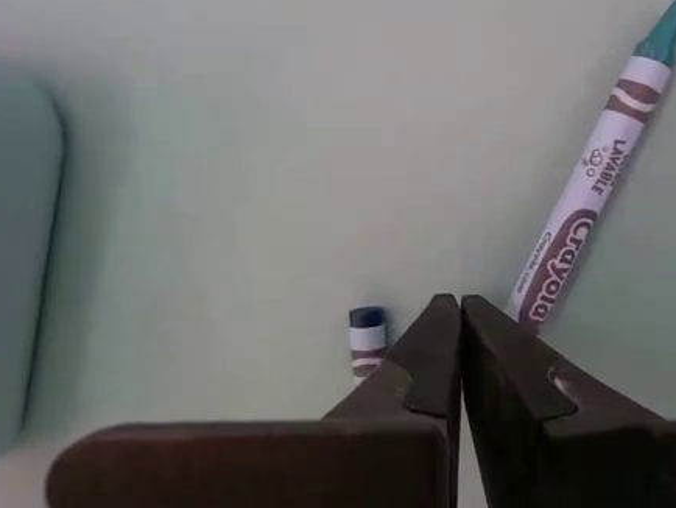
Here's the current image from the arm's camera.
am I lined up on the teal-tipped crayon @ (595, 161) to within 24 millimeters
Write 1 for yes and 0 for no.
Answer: 0
